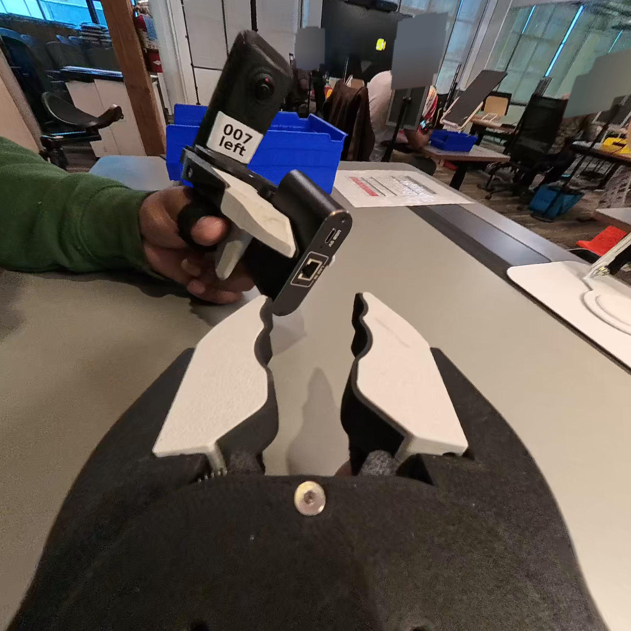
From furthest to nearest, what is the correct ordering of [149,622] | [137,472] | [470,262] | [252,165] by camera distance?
1. [252,165]
2. [470,262]
3. [137,472]
4. [149,622]

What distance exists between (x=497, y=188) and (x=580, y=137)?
0.927 meters

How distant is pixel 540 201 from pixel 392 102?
2.569 m

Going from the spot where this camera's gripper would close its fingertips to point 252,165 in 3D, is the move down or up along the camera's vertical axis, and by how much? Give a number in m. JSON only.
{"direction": "up", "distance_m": 0.240}

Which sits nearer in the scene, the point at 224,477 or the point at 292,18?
the point at 224,477

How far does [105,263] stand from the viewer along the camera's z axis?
26.9cm

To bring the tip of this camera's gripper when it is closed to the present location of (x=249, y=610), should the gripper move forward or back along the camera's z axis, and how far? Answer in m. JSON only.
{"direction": "back", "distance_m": 0.106}

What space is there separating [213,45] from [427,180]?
256.73 inches

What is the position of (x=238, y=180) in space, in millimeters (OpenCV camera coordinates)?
(-53, -92, 181)

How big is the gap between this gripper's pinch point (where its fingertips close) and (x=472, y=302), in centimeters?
25.0

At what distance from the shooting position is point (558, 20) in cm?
477.8

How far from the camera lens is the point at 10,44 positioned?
2814 millimetres

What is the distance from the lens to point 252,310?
4.46 inches

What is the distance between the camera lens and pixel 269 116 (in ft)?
0.710

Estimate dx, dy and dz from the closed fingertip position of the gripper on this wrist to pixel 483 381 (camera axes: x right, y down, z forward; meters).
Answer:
(0.147, 0.066, 0.085)

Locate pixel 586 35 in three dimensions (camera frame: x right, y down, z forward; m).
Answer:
(4.731, -4.904, 4.628)

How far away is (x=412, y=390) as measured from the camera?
0.077 meters

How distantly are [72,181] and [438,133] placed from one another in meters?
2.668

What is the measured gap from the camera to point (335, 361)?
230 millimetres

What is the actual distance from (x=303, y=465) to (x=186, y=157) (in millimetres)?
212

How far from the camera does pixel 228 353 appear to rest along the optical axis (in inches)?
3.55

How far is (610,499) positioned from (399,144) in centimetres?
248.2

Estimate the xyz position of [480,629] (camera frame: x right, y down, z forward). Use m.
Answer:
(0.023, 0.043, 0.036)

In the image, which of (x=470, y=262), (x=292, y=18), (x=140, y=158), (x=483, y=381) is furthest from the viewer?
(x=292, y=18)

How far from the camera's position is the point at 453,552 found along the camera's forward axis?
0.043 metres

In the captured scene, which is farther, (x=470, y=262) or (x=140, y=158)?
(x=140, y=158)
